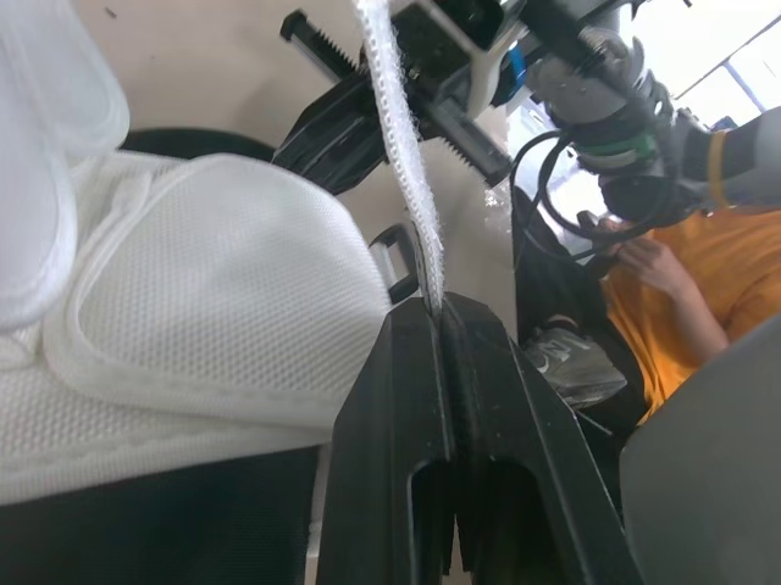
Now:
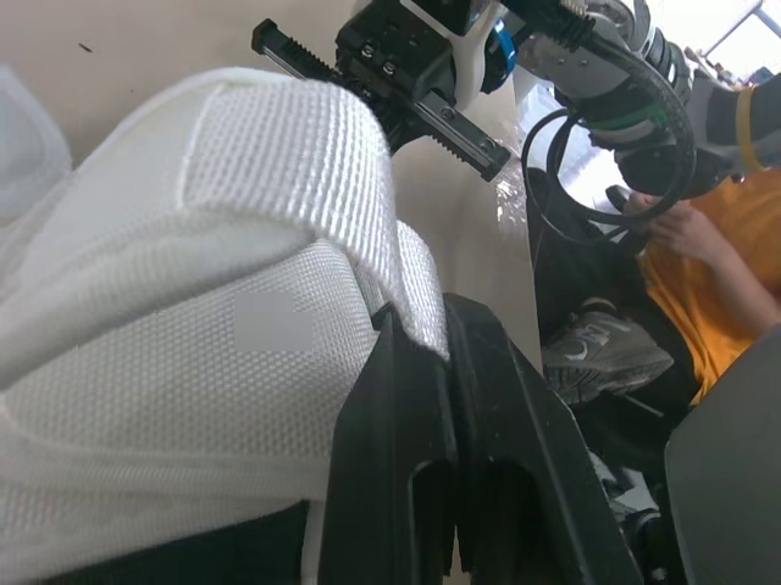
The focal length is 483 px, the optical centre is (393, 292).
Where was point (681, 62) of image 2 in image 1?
[667, 101]
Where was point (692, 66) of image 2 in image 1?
[675, 106]
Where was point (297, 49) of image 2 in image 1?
[323, 42]
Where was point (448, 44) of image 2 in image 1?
[469, 57]
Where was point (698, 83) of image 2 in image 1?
[679, 122]
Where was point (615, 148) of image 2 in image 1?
[600, 172]
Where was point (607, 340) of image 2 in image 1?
[567, 356]
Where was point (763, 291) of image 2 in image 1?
[712, 324]
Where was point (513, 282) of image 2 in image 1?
[497, 287]
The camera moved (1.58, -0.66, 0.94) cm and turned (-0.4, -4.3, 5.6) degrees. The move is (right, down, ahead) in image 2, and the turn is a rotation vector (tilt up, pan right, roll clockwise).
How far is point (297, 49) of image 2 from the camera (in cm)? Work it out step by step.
In image 1: (323, 42)
Lens distortion: small
With the camera's turn undone = (323, 42) rotated by (0.4, 4.3, -5.6) degrees = (335, 46)
Disparity in x = 335 - 297 = 38 px
Pixels from centre = 335 - 393 = -58 px
Depth = (focal length * move right - pixels from centre * move ahead) / disparity = (483 * 1.58 - (-58) * 0.94) / 38 = (763.14 - (-54.52)) / 38 = 817.66 / 38 = 21.5 cm
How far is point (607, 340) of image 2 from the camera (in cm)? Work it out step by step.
In image 1: (567, 356)
Lens distortion: small
With the camera's turn undone = (567, 356) rotated by (0.4, 4.3, -5.6) degrees = (614, 335)
Disparity in x = 614 - 607 = 7 px, too small to triangulate
Estimated depth ≈ 74.1 cm
